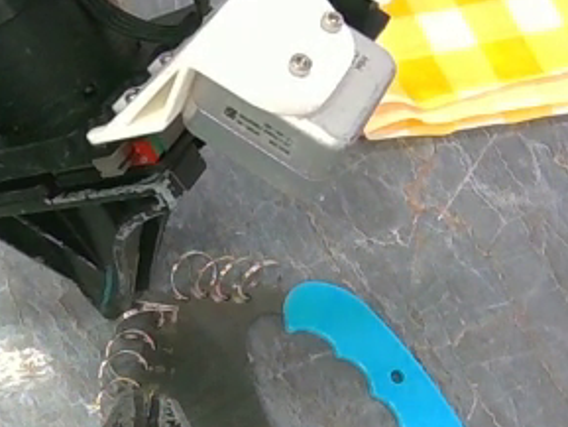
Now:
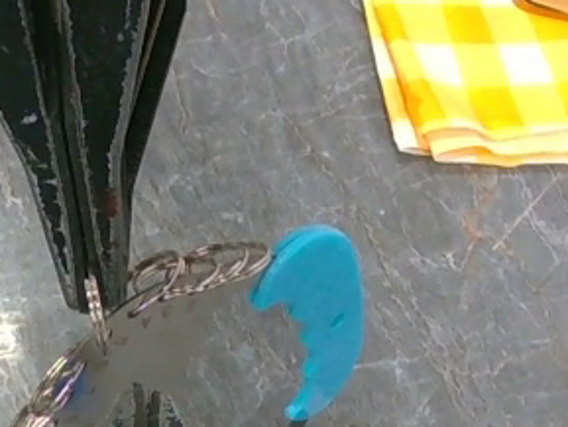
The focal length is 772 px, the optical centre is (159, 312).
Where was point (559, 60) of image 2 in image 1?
[479, 21]
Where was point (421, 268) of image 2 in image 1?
[368, 248]
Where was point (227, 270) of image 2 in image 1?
moved
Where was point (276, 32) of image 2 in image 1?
hidden
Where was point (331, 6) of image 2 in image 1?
hidden
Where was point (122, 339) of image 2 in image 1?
moved
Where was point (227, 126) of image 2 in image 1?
hidden
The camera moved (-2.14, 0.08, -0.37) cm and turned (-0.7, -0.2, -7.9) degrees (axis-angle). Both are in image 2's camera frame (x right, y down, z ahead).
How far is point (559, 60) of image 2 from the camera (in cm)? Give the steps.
Match in image 1: (479, 21)
Lens distortion: small
Without the rotation = (479, 21) rotated by (0.7, 0.2, 7.9) degrees = (521, 57)
Parallax in x = 521 - 559 = -38 px
Pixels from centre = 521 - 159 = 362 px
Depth = (focal length * move right - pixels from centre * move ahead) / parallax = (772 * (-2.14) - 362 * (-0.37)) / (-38) = (-1652.08 - (-133.94)) / (-38) = -1518.14 / (-38) = 40.0 cm
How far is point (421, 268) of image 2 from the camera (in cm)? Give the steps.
Match in image 1: (368, 248)
Lens distortion: small
Without the rotation = (368, 248) rotated by (0.7, 0.2, 7.9) degrees = (379, 268)
Parallax in x = 379 - 421 = -42 px
Pixels from centre = 379 - 159 = 220 px
Depth = (focal length * move right - pixels from centre * move ahead) / parallax = (772 * (-2.14) - 220 * (-0.37)) / (-42) = (-1652.08 - (-81.4)) / (-42) = -1570.68 / (-42) = 37.4 cm
